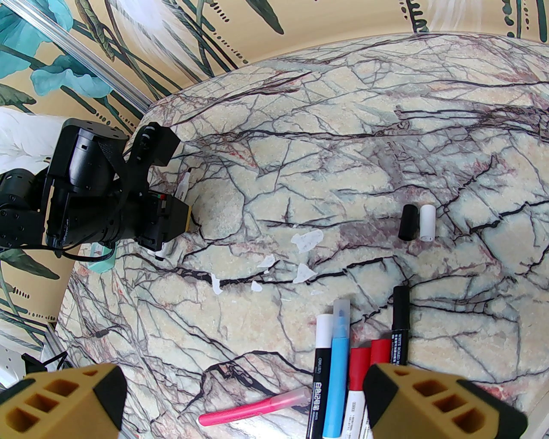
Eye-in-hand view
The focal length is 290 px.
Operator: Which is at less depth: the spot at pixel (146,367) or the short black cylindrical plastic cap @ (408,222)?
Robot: Should be the short black cylindrical plastic cap @ (408,222).
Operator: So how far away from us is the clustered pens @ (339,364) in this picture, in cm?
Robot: About 21.0 cm from the camera.
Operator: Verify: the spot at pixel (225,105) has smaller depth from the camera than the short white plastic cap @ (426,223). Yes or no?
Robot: no
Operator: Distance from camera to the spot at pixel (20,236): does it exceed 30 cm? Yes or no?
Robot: no
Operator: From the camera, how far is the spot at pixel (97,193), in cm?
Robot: 24.2 cm, roughly.
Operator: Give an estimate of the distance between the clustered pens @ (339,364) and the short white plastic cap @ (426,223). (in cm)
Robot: I get 14.3 cm.
